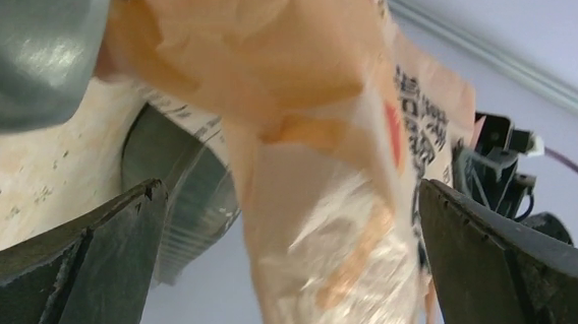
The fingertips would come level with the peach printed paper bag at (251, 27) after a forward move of 2.2 cm.
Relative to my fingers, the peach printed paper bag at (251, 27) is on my left.
